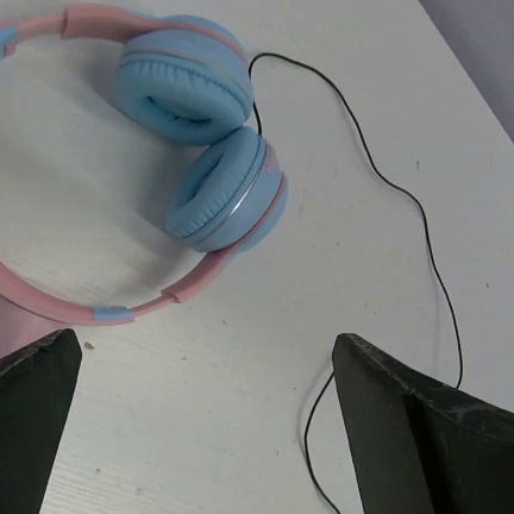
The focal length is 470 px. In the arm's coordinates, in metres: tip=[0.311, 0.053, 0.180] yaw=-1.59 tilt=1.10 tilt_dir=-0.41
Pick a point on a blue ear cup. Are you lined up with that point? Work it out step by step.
Blue ear cup: pixel (183, 83)
Where the gripper would land if lowered vertically: (47, 335)
Error right in the image ≈ 0.042 m
Error up in the image ≈ 0.137 m
Image right, in the arm's axes = (cos(yaw), sin(yaw)) = (cos(-1.59), sin(-1.59)) = (-0.019, -1.000)
Image up, in the arm's axes = (-sin(yaw), cos(yaw)) = (1.000, -0.019)
Move = error right · image right + error up · image up = 0.042 · (-0.019, -1.000) + 0.137 · (1.000, -0.019) = (0.136, -0.045) m
Target = tip + move = (0.311, 0.053) + (0.136, -0.045) = (0.447, 0.008) m
Length of the move = √(0.136² + (-0.045)²) = 0.143 m
Lined up (within 0.02 m)? 0.143 ≥ 0.02, so no
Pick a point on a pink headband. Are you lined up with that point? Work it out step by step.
Pink headband: pixel (106, 23)
Where the gripper would land if lowered vertically: (47, 335)
Error right in the image ≈ 0.008 m
Error up in the image ≈ 0.172 m
Image right, in the arm's axes = (cos(yaw), sin(yaw)) = (cos(-1.59), sin(-1.59)) = (-0.019, -1.000)
Image up, in the arm's axes = (-sin(yaw), cos(yaw)) = (1.000, -0.019)
Move = error right · image right + error up · image up = 0.008 · (-0.019, -1.000) + 0.172 · (1.000, -0.019) = (0.172, -0.011) m
Target = tip + move = (0.311, 0.053) + (0.172, -0.011) = (0.483, 0.042) m
Length of the move = √(0.172² + (-0.011)²) = 0.172 m
Lined up (within 0.02 m)? 0.172 ≥ 0.02, so no
